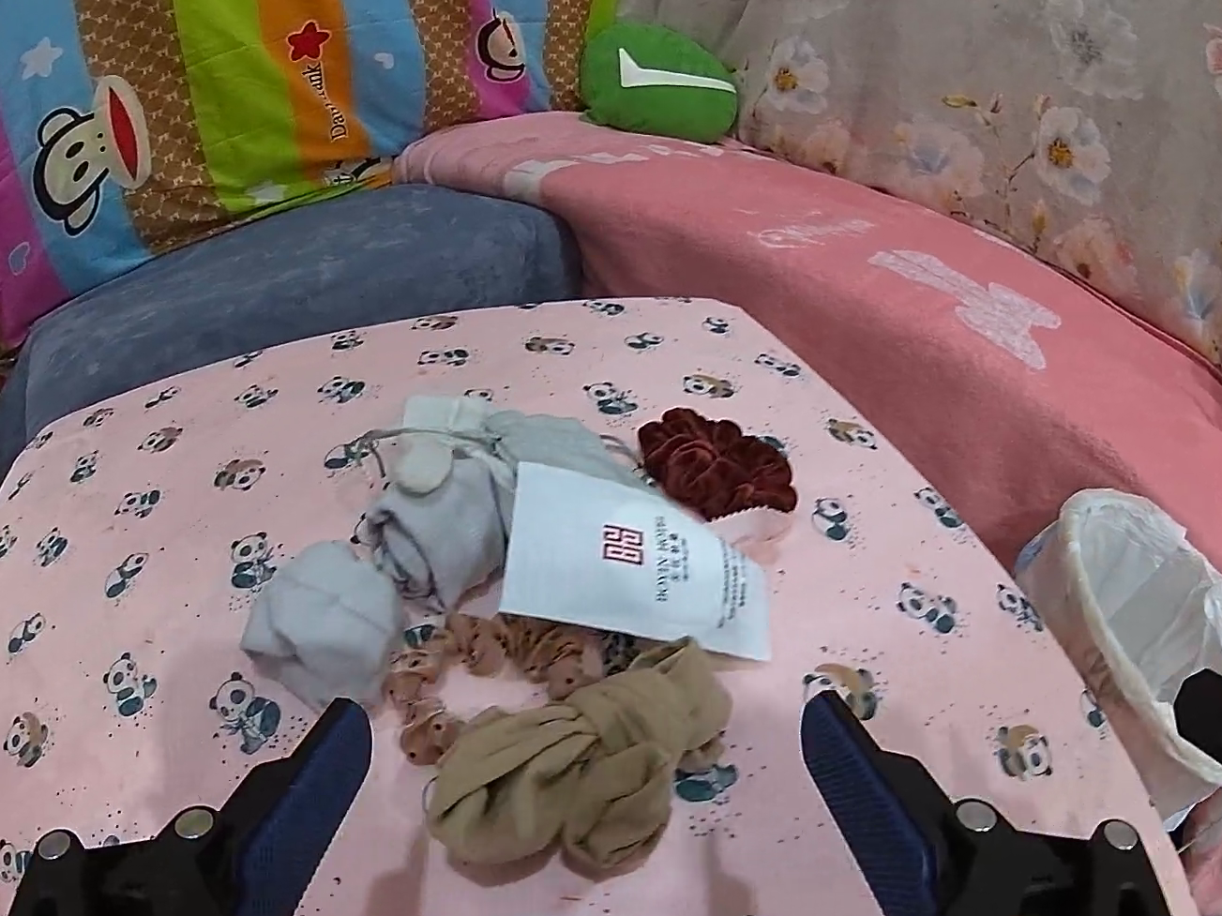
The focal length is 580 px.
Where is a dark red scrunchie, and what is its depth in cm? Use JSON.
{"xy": [712, 469], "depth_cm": 25.8}
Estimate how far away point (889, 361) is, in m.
0.449
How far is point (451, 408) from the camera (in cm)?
24.9
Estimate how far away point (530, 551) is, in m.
0.193
